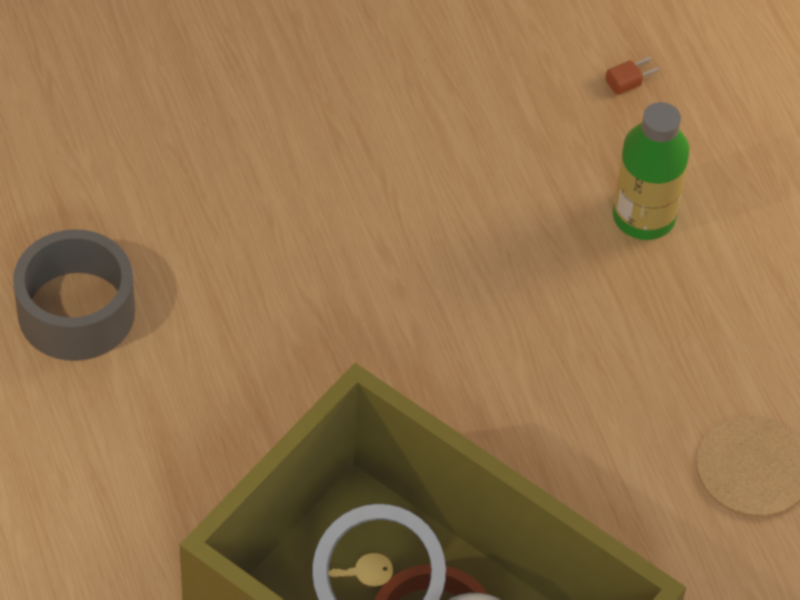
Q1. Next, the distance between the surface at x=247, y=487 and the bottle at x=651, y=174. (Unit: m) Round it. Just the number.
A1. 0.4

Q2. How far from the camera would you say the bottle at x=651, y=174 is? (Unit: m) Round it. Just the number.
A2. 2.3

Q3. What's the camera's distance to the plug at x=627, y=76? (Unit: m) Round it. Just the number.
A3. 2.4

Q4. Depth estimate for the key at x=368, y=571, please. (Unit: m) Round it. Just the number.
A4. 2.1

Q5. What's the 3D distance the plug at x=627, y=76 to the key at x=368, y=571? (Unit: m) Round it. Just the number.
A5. 0.5

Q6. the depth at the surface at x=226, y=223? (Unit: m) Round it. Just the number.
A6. 2.3

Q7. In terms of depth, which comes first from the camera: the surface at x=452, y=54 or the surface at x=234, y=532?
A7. surface at x=234, y=532

